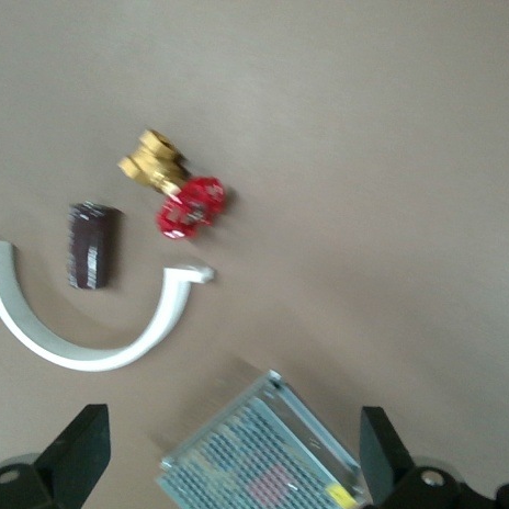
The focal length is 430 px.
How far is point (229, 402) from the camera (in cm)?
33.6
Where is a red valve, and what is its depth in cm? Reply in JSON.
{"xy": [193, 207], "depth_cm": 27.6}
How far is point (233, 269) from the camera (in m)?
0.318
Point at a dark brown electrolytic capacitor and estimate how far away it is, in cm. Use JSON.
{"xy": [93, 222], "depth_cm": 30.8}
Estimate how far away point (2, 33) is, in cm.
32.1
